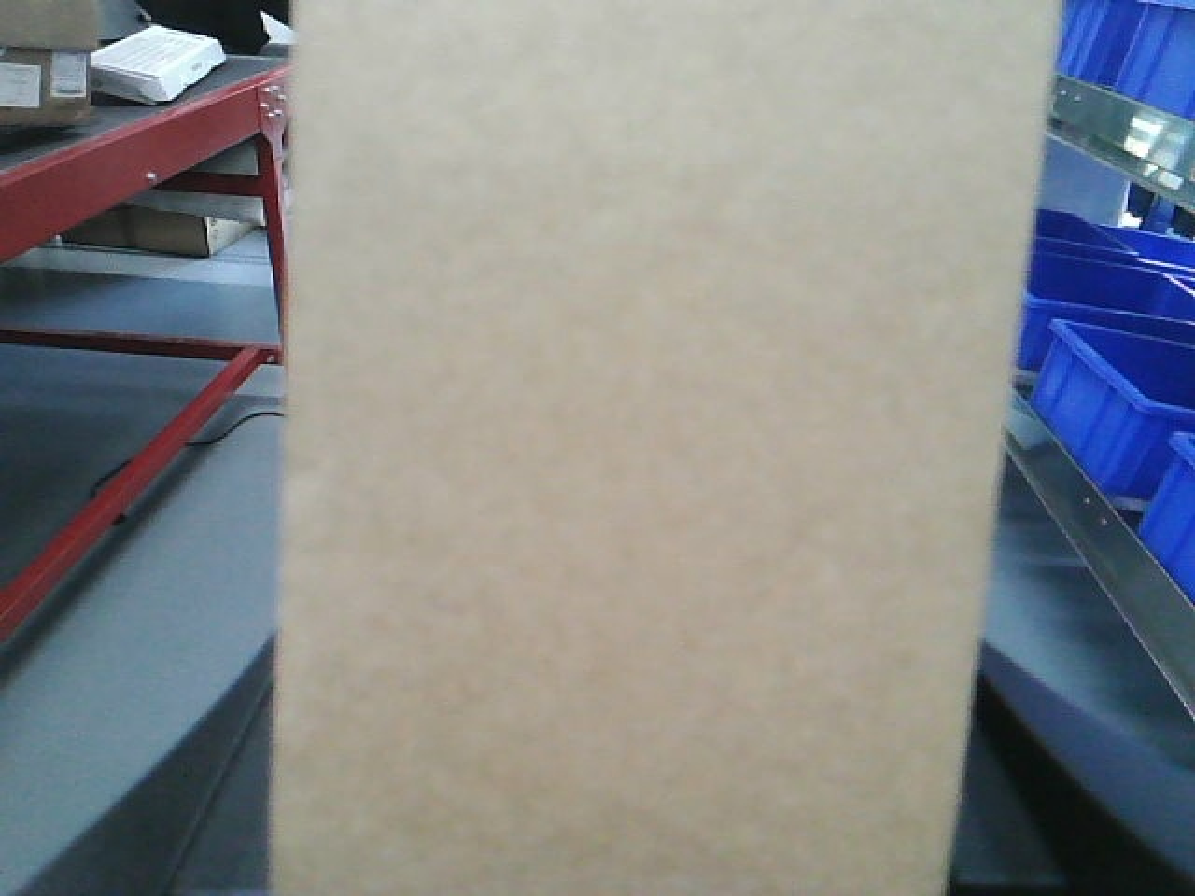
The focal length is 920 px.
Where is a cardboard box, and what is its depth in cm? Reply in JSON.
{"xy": [654, 428], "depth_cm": 6.8}
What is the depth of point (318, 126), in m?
0.067
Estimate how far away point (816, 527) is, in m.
0.069
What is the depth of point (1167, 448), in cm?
131.6
